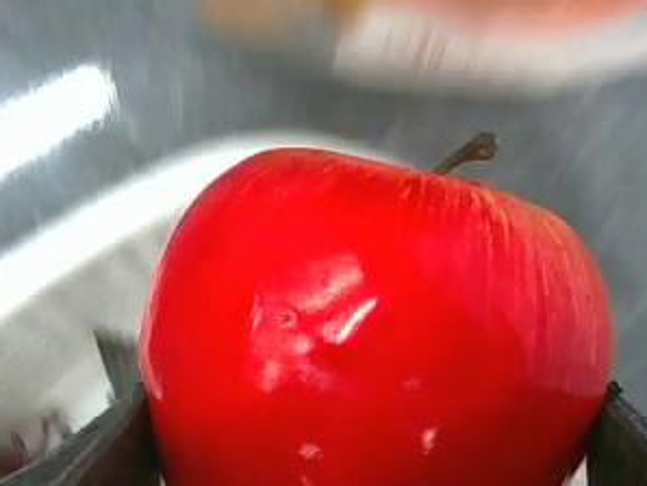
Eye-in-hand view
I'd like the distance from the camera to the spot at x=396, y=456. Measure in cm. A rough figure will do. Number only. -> 11
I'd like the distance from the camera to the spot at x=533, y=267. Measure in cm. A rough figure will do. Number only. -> 12
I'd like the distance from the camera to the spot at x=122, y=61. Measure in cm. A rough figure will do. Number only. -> 33
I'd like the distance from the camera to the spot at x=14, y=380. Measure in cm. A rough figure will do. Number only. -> 30
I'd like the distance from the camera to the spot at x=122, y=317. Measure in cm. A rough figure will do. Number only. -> 31
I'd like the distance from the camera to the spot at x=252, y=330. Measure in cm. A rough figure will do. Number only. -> 11
